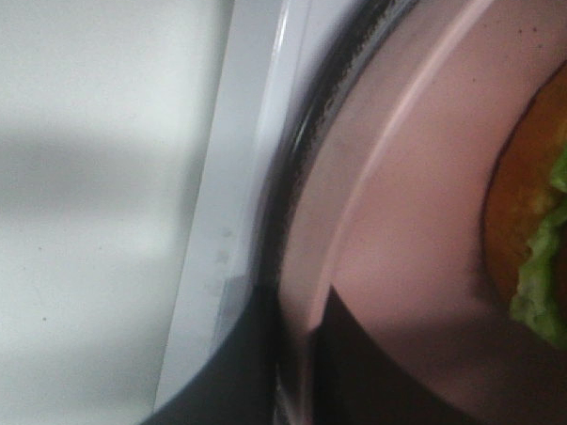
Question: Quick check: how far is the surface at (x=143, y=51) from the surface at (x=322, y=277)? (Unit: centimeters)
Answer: 10.2 centimetres

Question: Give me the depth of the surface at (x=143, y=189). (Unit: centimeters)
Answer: 16.4 centimetres

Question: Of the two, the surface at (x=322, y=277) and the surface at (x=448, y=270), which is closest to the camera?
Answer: the surface at (x=322, y=277)

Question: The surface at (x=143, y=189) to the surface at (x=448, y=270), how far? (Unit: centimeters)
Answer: 10.5 centimetres

